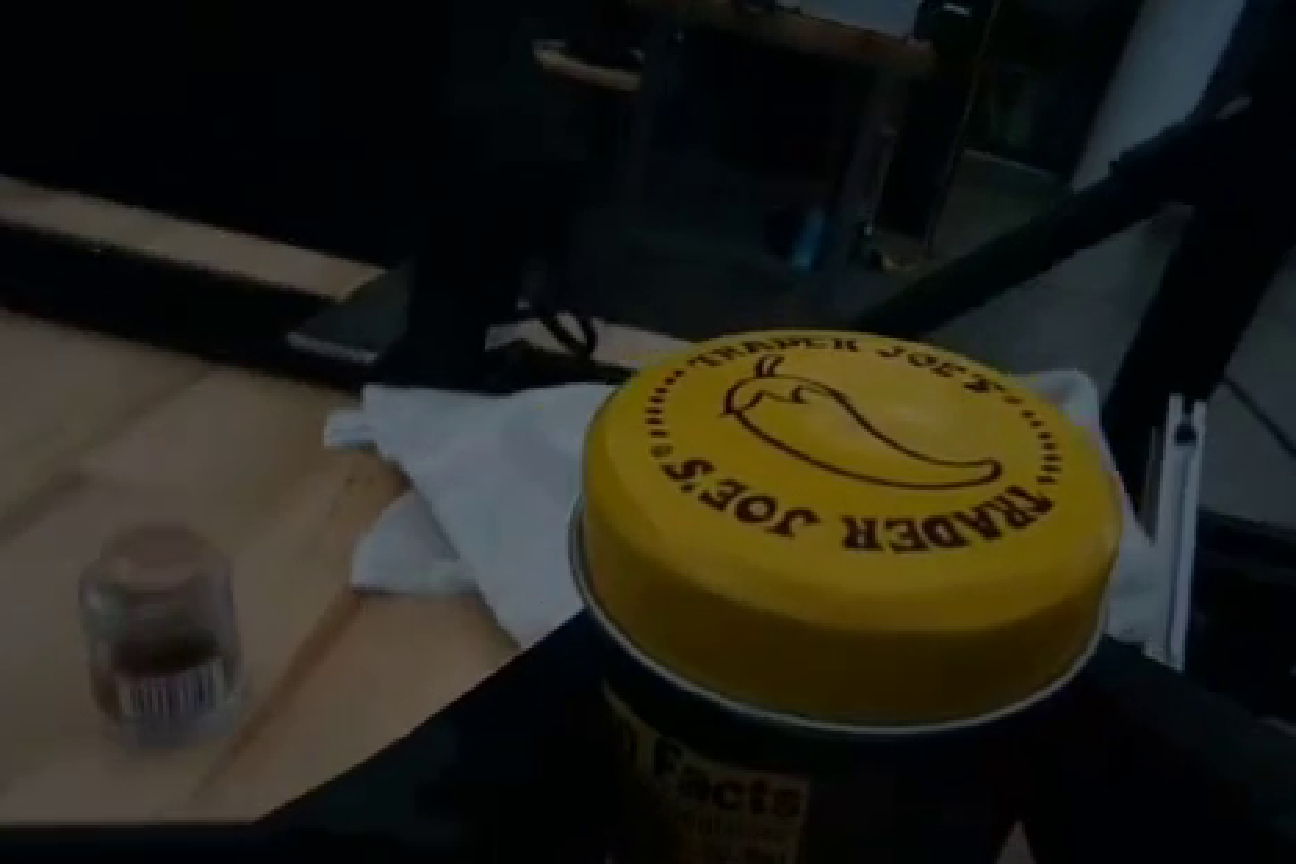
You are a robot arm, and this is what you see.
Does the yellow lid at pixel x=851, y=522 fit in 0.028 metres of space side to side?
No.
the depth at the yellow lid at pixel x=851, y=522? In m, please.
0.07 metres.
